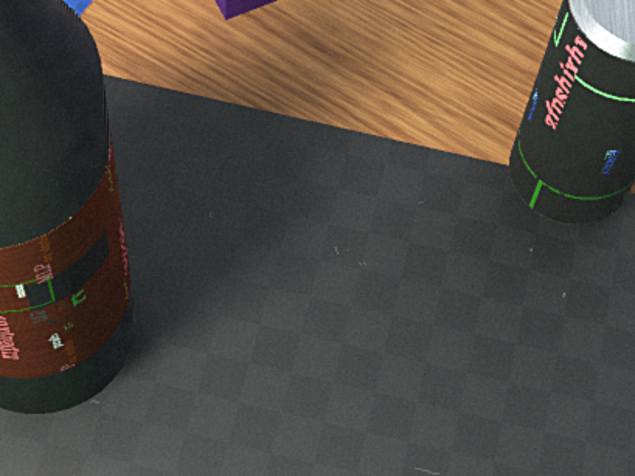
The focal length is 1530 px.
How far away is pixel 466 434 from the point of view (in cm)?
60.5

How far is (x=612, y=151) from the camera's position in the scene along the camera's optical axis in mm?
587

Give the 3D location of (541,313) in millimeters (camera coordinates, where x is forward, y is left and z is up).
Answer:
(630, -92, -31)

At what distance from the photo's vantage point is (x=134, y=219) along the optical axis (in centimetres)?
63.9

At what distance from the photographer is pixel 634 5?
537mm

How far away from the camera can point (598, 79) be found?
54.8 cm

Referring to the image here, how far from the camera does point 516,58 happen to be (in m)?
0.685

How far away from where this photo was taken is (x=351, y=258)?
2.088 feet

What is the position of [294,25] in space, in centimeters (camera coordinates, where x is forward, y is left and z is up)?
(68.6, 1.0, 9.5)

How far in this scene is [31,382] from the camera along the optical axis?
1.863ft

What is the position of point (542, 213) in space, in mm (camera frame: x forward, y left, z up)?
(643, -95, 10)

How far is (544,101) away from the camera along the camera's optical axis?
23.17 inches
